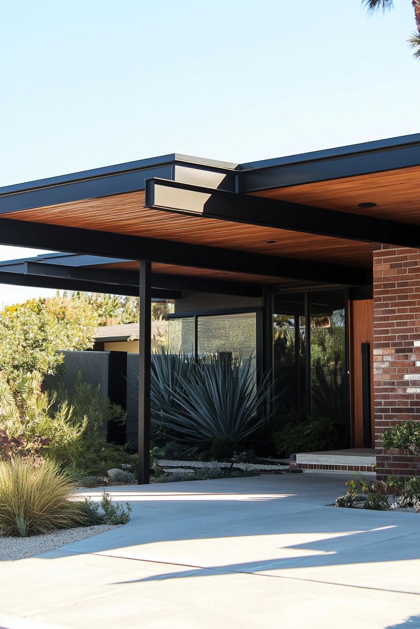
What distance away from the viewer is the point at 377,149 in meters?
7.30

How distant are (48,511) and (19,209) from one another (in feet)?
11.1

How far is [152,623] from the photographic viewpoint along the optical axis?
448 centimetres

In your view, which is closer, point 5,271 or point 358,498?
point 358,498

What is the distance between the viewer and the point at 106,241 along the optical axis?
10586mm

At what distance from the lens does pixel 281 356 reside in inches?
614

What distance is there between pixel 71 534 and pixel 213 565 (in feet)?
6.00

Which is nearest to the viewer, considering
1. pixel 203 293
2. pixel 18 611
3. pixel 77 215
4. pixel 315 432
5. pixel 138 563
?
pixel 18 611

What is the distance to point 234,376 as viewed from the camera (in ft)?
48.0

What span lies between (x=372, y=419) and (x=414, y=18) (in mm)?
11195

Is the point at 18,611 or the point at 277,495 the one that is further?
the point at 277,495

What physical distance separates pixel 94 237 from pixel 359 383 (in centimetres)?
604

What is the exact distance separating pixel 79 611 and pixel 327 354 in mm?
10514

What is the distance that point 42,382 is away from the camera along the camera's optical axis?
13867mm

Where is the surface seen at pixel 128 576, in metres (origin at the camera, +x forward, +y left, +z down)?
(5.57, 0.54, 1.74)

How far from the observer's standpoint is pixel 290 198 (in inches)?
335

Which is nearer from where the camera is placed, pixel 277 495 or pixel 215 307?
pixel 277 495

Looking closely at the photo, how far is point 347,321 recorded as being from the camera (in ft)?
47.9

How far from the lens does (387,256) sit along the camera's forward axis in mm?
10023

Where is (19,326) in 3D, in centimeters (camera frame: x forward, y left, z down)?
(1370, 310, 20)

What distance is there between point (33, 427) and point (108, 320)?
26.4m

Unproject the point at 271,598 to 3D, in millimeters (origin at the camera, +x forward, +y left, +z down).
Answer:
(4871, -355, 1650)

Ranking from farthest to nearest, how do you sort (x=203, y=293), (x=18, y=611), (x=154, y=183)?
(x=203, y=293) > (x=154, y=183) > (x=18, y=611)
